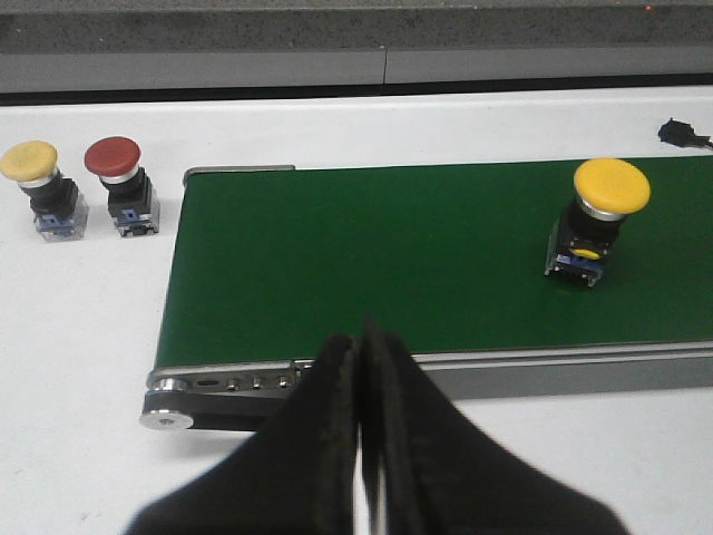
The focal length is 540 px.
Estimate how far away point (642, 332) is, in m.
0.321
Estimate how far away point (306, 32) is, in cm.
49.4
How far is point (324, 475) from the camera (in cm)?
6.6
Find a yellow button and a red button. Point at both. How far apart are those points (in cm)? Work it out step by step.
Yellow button: at (607, 183), depth ≈ 30.1 cm
Red button: at (113, 156), depth ≈ 39.2 cm
Gap across the image ≈ 31.3 cm
Depth gap = 39.2 - 30.1 = 9.1 cm
Straight-line distance = √(gap across the image² + depth gap²) = √(31.3² + 9.1²) = 32.6 cm
